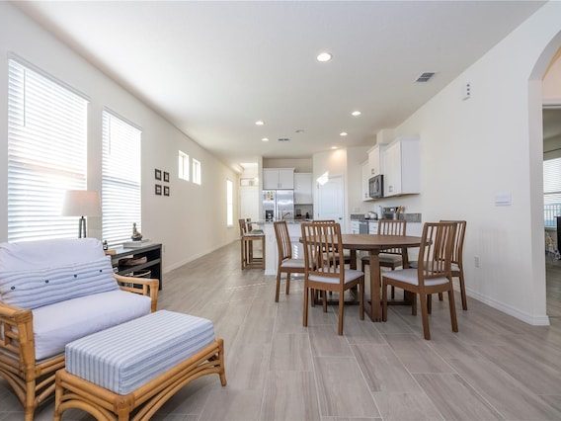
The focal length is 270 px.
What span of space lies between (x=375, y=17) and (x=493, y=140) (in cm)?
182

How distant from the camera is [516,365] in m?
1.81

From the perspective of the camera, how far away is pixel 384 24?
2.48 meters

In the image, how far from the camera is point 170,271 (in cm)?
487

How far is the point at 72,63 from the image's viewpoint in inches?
111

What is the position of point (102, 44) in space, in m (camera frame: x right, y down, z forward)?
(-1.80, -1.67, 2.69)

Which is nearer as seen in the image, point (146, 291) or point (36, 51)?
point (146, 291)

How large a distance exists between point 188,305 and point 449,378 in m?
2.50

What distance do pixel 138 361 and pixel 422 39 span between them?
3.49 metres

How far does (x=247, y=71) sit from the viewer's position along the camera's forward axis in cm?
325

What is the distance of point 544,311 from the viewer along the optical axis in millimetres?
2471

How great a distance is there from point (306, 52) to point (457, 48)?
1609mm

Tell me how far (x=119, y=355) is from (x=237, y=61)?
9.72ft

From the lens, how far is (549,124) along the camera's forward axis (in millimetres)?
5028

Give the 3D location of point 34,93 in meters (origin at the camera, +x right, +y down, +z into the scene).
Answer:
(-2.25, -1.07, 2.42)

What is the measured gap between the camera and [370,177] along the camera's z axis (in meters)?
5.97

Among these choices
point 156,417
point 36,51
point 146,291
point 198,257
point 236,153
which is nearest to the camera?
point 156,417

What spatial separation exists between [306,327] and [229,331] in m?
0.69

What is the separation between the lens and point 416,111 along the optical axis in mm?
4670

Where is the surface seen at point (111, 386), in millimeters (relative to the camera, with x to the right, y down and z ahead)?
(-746, 775, 1171)

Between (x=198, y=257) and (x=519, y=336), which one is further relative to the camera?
(x=198, y=257)

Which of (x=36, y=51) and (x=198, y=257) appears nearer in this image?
(x=36, y=51)

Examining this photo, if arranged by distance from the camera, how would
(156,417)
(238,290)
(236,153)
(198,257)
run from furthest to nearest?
1. (236,153)
2. (198,257)
3. (238,290)
4. (156,417)
